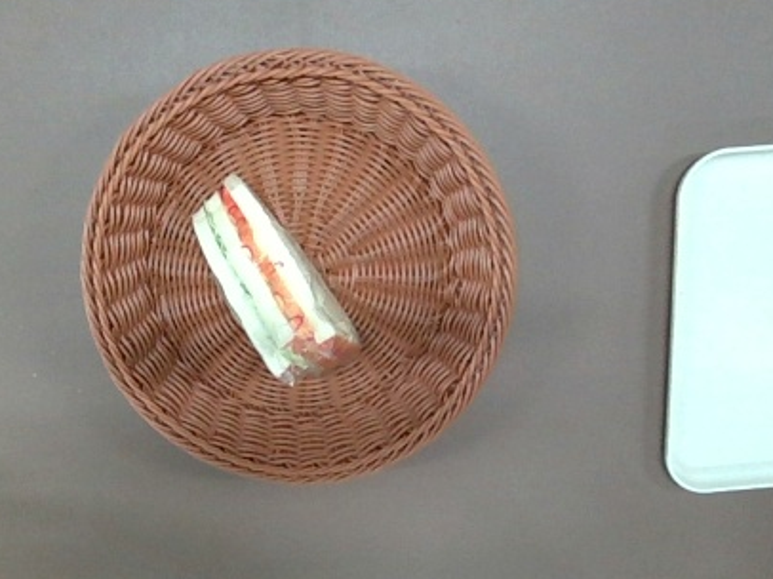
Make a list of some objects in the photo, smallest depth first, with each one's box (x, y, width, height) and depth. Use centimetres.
- wrapped sandwich: [192, 175, 168, 210]; 45.0 cm
- brown wicker basket: [82, 50, 434, 432]; 52.2 cm

